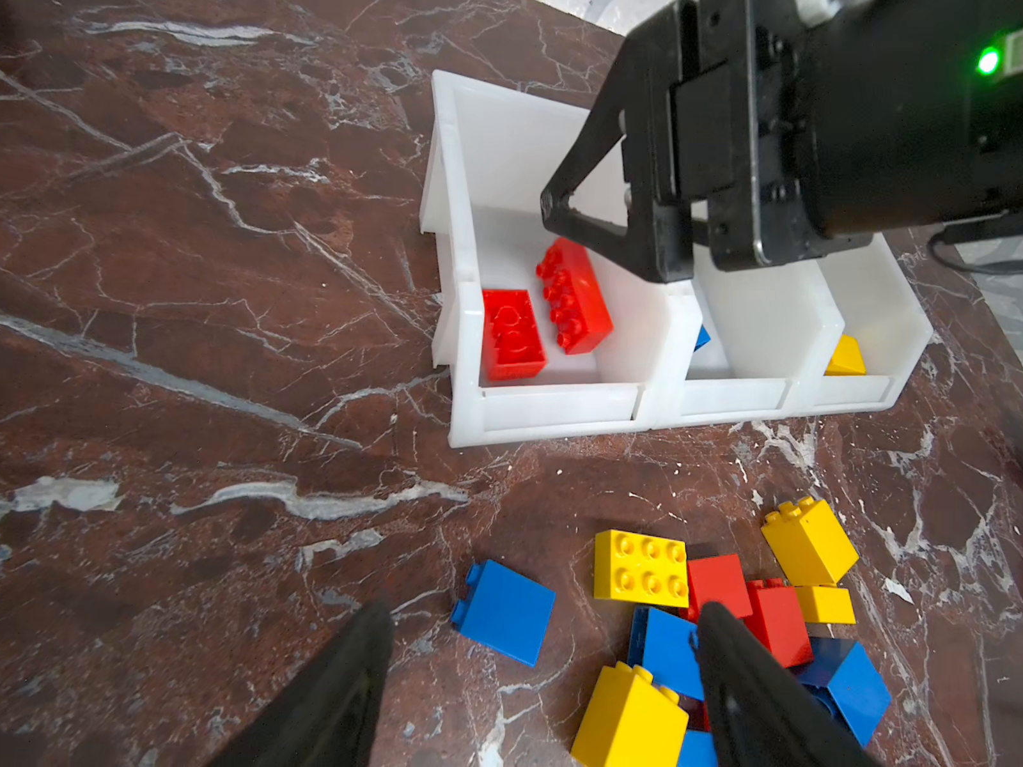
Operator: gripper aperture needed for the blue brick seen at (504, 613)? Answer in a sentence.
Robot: It's about 4.1 cm across.
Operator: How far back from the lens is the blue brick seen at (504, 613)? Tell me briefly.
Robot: Roughly 20.2 cm from the viewpoint.
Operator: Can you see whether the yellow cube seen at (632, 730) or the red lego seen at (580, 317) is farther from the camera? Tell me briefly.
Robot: Farther: the red lego
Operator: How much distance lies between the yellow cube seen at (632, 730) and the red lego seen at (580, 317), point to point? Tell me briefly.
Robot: Best guess: 19.4 cm.
